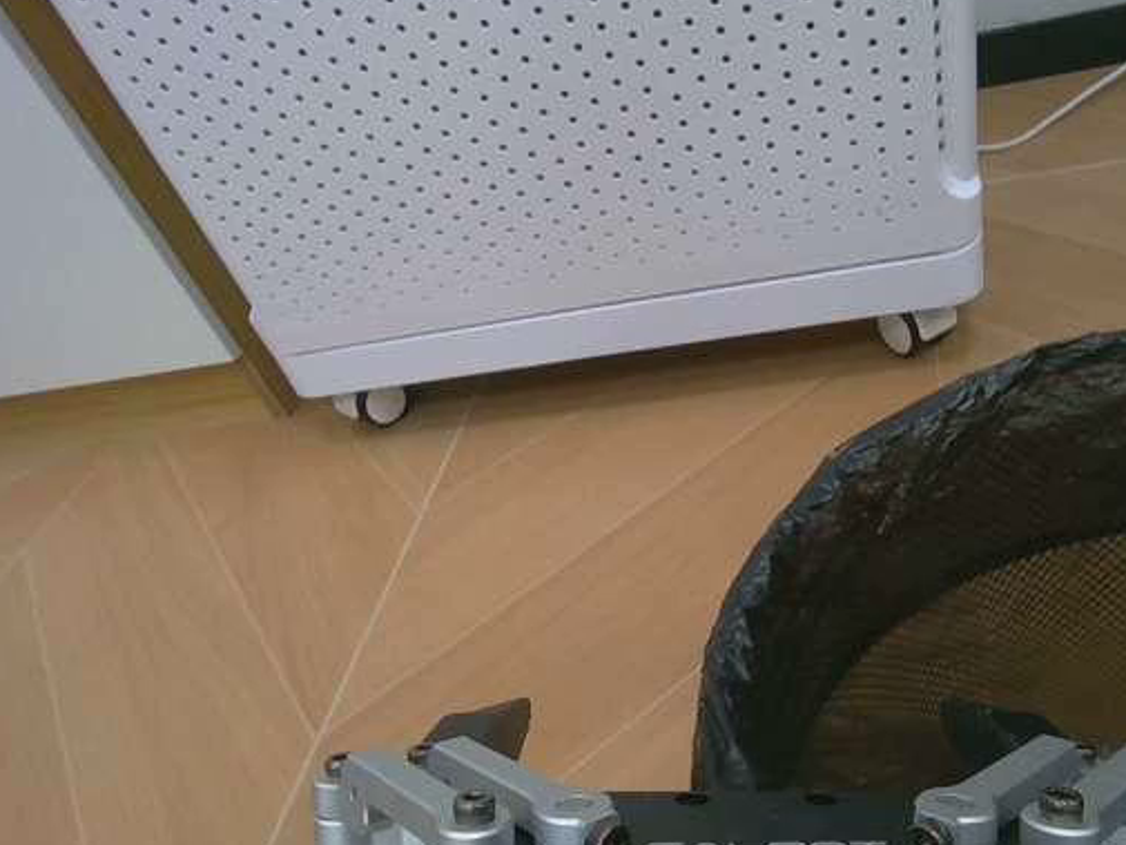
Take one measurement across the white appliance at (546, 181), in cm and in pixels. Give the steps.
Physical span ≈ 57.0 cm
Edges: (175, 181), (979, 181)
Apparent span = 979 - 175 = 804 px
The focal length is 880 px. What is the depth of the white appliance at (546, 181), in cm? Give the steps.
Depth = focal length · physical span / apparent span = 880 · 57.0 / 804 = 62.4 cm
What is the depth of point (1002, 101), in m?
0.950
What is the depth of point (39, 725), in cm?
61.8
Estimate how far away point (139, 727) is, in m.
0.594
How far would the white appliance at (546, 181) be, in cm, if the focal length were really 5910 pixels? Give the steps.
Depth = focal length · physical span / apparent span = 5910 · 57.0 / 804 = 419.0 cm
